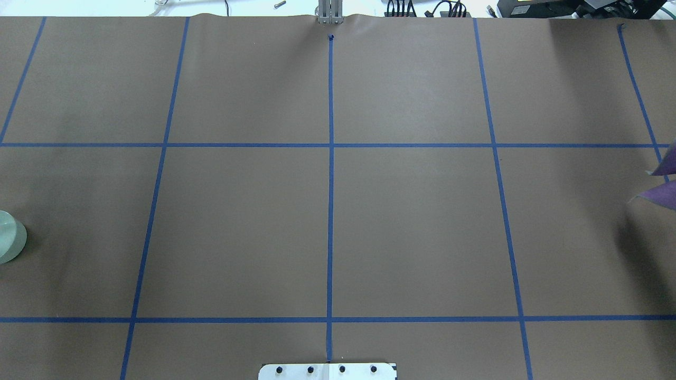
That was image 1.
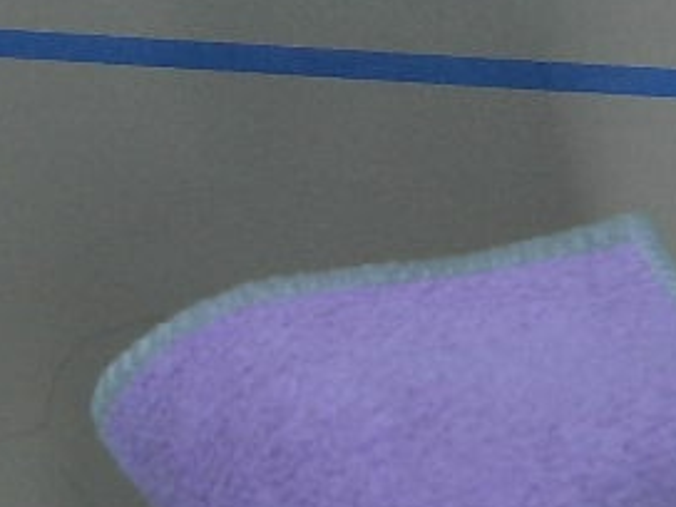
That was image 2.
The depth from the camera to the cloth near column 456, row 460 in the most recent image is 17.5 centimetres.
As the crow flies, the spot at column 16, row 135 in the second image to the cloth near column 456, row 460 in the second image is 27.4 centimetres.
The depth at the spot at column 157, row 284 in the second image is 40.3 centimetres.
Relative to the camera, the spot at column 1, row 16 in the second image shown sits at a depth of 40.4 centimetres.
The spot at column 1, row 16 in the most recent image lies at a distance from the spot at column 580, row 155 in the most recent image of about 21.1 centimetres.
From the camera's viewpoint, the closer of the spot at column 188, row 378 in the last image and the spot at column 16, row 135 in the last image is the spot at column 188, row 378 in the last image.
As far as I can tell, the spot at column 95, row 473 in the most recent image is 40.5 centimetres from the camera.
